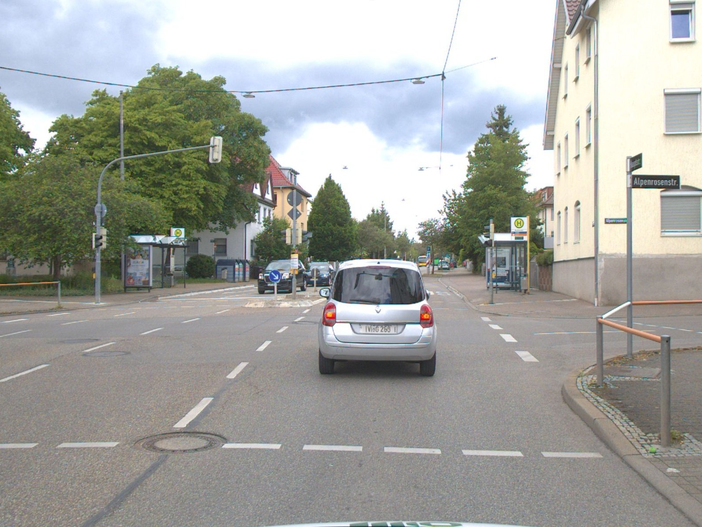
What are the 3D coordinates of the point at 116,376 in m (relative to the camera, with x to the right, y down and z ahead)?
(-3.28, 1.51, 10.03)

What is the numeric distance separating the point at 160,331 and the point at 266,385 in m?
8.49

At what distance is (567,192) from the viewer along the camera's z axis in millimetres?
30234

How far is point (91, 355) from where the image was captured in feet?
41.1

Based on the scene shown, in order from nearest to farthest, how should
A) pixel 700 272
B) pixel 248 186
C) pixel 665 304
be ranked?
pixel 665 304 → pixel 700 272 → pixel 248 186

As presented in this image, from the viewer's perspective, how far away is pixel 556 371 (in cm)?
1062

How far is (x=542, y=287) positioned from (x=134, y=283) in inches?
832

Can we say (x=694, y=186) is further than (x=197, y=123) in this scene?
No

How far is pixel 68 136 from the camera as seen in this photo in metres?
45.2

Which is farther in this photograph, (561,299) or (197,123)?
(197,123)

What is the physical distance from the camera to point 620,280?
75.5 ft

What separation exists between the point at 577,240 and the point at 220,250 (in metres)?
39.8

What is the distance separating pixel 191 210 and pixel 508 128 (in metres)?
41.9

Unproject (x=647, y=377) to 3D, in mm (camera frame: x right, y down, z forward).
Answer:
(3912, 1425, 9265)

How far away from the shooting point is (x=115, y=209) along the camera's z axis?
33.9 metres

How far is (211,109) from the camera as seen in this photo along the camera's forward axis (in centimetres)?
5088

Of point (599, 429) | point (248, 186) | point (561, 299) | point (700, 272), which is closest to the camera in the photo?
point (599, 429)

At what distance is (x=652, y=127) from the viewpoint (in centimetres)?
2326

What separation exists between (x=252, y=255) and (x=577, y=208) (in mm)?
39972

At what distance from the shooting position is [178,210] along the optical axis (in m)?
45.0

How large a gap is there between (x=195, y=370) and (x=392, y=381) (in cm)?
305

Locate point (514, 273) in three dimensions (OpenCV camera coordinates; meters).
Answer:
(8.71, 0.51, 37.55)

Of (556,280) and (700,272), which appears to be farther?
(556,280)
